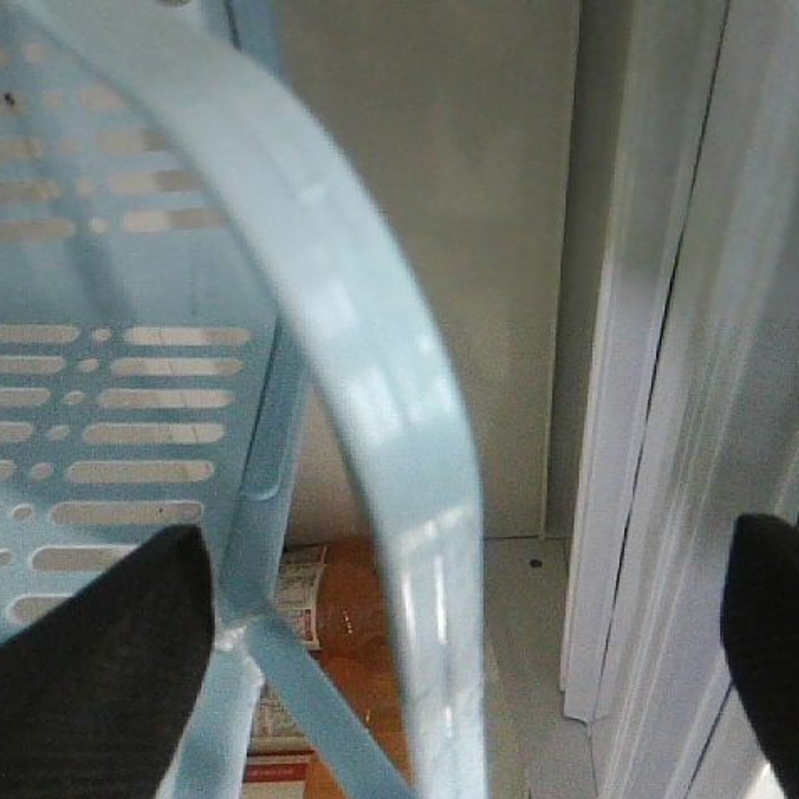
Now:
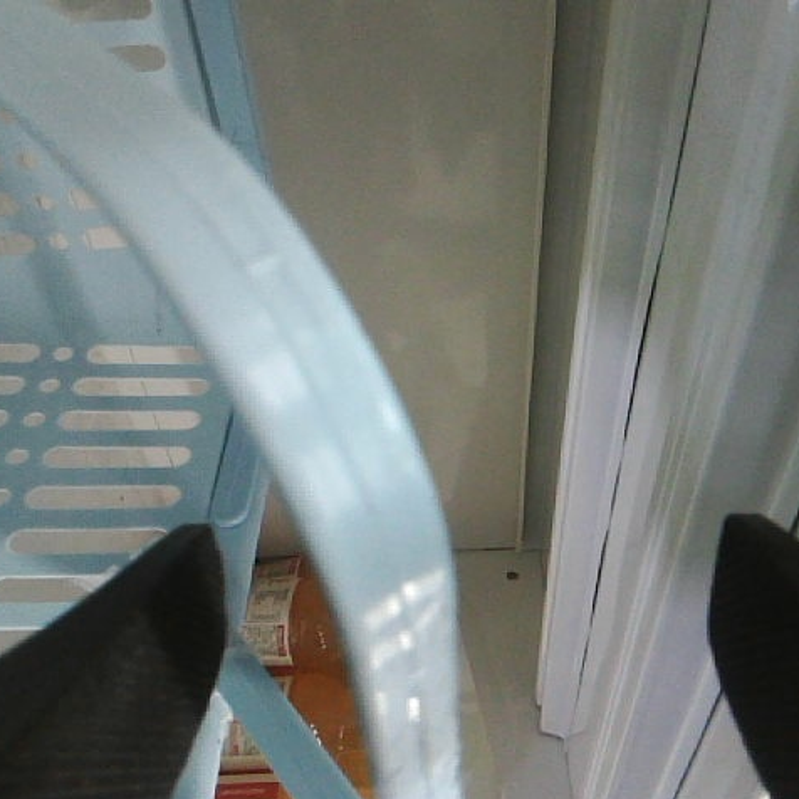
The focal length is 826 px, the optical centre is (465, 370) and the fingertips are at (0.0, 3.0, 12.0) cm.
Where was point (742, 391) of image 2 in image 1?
[761, 359]
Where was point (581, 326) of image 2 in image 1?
[604, 304]
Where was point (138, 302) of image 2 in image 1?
[173, 284]
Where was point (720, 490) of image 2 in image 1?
[739, 459]
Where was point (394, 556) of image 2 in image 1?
[431, 479]
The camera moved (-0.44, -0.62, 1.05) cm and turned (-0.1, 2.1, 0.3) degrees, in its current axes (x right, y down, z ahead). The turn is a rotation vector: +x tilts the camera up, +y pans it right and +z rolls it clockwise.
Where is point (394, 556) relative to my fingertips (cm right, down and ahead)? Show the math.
Match in image 1: (431, 479)
Lens distortion: small
Corrected for the turn = (431, 479) rotated by (0.1, -2.1, -0.3) degrees = (401, 478)
Parallax in y = 478 − 556 = -78 px
Pixels from centre = 478 − 370 = 108 px
Depth = (focal length × move down − pixels from centre × move ahead) ÷ parallax = (826 × (-0.62) − 108 × 1.05) ÷ (-78) = (-512.12 − 113.4) ÷ (-78) = -625.52 ÷ (-78) = 8.0 cm
Right of the camera = (x − centre x) × depth ÷ focal length = (394 − 465) × 8.0 ÷ 826 = -0.7 cm
Down from the camera = (y − centre y) × depth ÷ focal length = (556 − 370) × 8.0 ÷ 826 = 1.8 cm
Offset = (right, down, depth) − fingertips = (-0.7, 1.8, 8.0) − (0.0, 3.0, 12.0) = (-0.7, -1.2, -4.0) cm
Would the fingertips close on that exact spot? no
